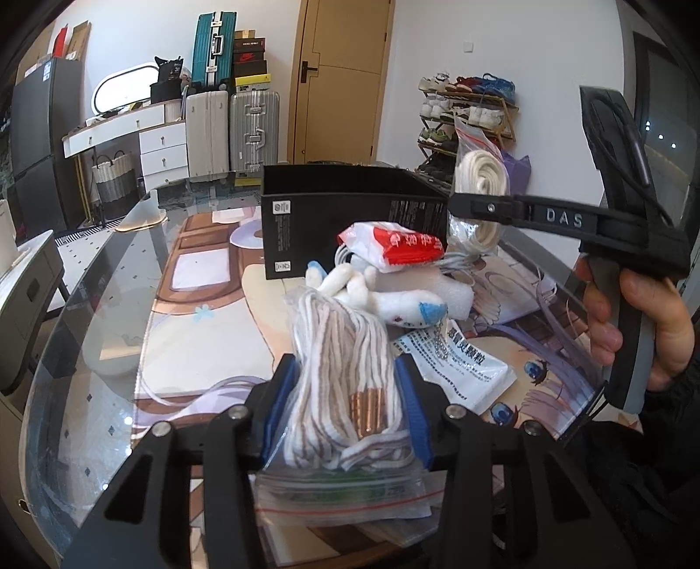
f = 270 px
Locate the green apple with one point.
Not in view.
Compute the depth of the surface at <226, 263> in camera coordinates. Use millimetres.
Approx. 237 millimeters.
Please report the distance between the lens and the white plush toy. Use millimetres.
Approx. 149 millimeters.
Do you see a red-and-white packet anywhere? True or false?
True.
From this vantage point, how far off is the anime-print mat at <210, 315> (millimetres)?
Approx. 181 millimeters.
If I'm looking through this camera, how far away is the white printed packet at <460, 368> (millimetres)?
Approx. 152 millimeters.
